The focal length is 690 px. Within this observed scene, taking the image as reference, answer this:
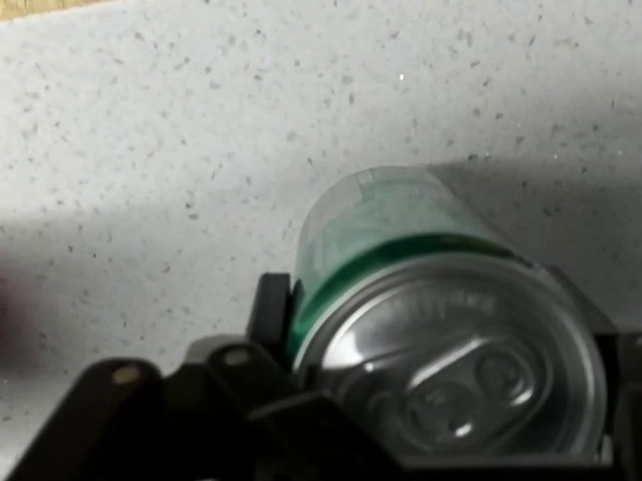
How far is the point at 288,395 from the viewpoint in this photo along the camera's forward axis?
10.9cm

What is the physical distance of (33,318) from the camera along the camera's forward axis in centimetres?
25.7

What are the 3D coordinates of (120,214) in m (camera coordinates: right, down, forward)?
(-0.072, -0.009, 0.245)

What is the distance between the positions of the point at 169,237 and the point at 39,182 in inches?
1.98

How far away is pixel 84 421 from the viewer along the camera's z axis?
4.07 inches

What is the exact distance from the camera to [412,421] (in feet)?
0.40

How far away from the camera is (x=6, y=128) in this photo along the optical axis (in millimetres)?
235

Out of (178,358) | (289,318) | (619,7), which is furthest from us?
(178,358)

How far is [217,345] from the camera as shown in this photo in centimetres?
12.9

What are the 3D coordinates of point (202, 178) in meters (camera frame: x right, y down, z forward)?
(-0.042, -0.022, 0.241)

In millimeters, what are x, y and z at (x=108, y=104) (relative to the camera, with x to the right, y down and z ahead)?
(-73, -47, 234)

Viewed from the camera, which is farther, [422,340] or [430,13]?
[430,13]

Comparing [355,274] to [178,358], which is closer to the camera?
[355,274]

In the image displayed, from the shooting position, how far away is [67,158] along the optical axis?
0.24m

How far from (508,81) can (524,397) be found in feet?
0.46

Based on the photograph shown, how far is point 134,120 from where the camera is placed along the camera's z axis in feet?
0.77

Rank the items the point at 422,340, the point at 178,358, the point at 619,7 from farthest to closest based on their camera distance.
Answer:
1. the point at 178,358
2. the point at 619,7
3. the point at 422,340

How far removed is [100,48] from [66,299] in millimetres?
93

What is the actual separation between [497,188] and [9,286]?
182 millimetres

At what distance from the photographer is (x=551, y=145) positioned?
23.9cm

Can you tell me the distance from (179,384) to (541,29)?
0.17 meters

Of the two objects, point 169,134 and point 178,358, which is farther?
point 178,358

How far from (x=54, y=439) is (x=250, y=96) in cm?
15.7
